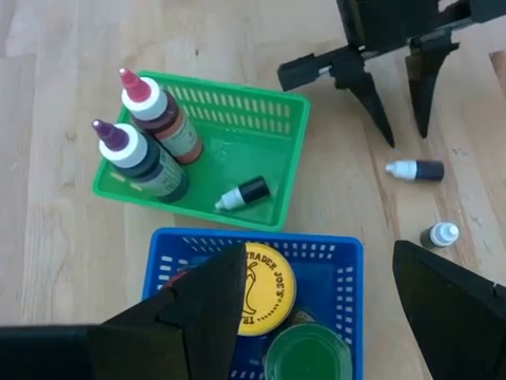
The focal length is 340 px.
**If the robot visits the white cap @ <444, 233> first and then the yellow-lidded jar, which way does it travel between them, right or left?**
Left.

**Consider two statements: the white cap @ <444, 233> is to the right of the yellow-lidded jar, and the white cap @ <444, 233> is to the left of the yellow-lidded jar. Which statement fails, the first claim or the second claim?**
The second claim.

